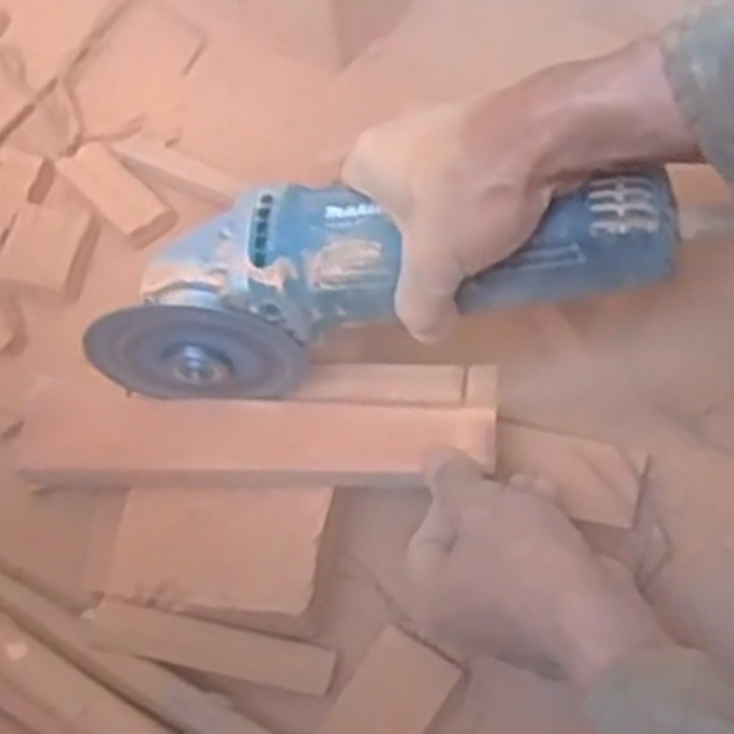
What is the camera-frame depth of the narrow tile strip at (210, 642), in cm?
56.9
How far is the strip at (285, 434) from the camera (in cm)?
57.4
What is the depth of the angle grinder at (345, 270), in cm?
53.4
